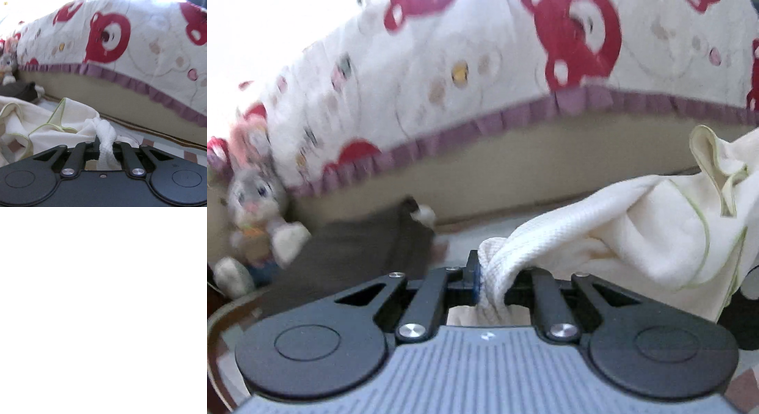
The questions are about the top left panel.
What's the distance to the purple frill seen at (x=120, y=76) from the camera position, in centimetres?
Maybe 44.4 cm.
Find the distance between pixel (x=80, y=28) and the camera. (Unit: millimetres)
I'd say 454 mm.
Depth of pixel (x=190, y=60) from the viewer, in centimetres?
Depth: 30.0 cm.
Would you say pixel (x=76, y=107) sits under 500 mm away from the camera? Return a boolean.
True
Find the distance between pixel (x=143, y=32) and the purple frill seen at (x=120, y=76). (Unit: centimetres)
Looks like 18.8 cm.
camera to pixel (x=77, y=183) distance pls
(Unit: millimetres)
Depth: 46 mm.
